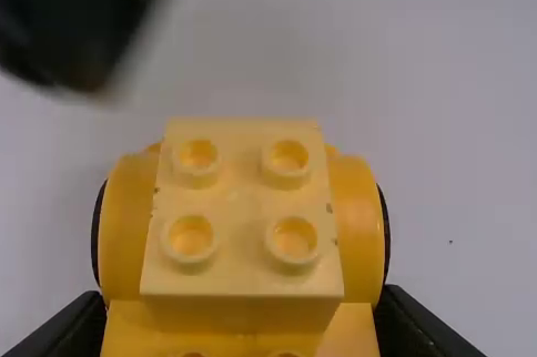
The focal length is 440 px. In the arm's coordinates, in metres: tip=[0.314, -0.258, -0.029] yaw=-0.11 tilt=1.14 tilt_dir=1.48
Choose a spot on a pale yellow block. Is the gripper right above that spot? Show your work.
Pale yellow block: at (240, 220)
Spot straight below the gripper: (240, 313)
Error right in the picture: about 0.002 m
Error up in the picture: about 0.003 m
Picture right, in the arm's axes = (cos(yaw), sin(yaw)) = (cos(-0.11), sin(-0.11)) = (0.994, -0.110)
Picture up, in the arm's axes = (-sin(yaw), cos(yaw)) = (0.110, 0.994)
Move = error right * picture right + error up * picture up = 0.002 * (0.994, -0.110) + 0.003 * (0.110, 0.994) = (0.002, 0.003) m
Target = tip + move = (0.314, -0.258) + (0.002, 0.003) = (0.316, -0.255) m
Length of the move = sqrt(0.002^2 + 0.003^2) = 0.004 m
Lined up (within 0.02 m)? 0.004 < 0.02, so yes
